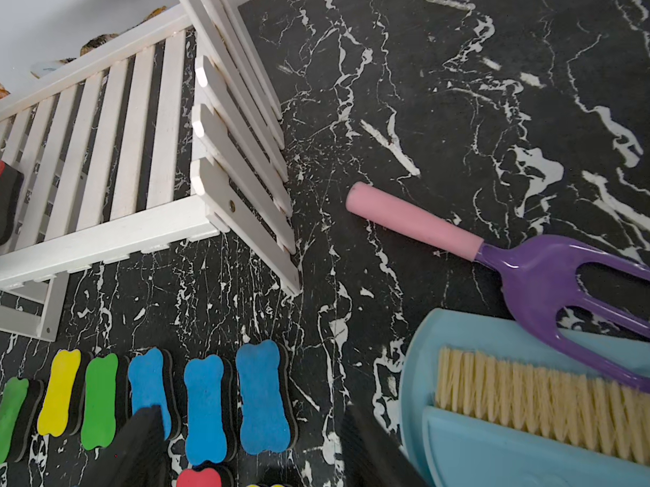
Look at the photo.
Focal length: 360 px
Question: Depth to the point at [224, 210], please.
Answer: 0.185 m.

Question: Checking: how far is the point at [533, 57] from my camera right now?
Answer: 0.342 m.

Question: Distance from the point at [224, 210] to the point at [278, 239]?
Answer: 0.121 m.

Question: Compare the point at [236, 72] with the point at [157, 81]: which one is closer to the camera?
Answer: The point at [236, 72].

